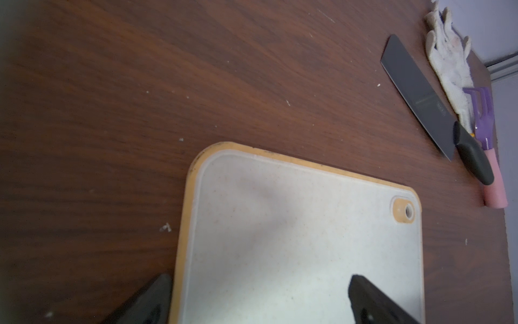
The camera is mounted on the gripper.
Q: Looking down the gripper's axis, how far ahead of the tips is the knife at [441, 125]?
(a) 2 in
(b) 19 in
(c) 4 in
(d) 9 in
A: d
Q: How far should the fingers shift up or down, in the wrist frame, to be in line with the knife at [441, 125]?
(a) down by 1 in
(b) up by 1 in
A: b
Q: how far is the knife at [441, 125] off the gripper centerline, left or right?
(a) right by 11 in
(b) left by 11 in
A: a
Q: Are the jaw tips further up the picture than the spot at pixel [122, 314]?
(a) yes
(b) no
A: a
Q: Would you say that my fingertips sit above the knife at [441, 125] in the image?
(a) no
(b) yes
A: a
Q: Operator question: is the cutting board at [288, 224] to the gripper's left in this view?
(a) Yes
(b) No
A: b
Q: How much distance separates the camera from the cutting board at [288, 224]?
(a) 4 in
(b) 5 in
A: b
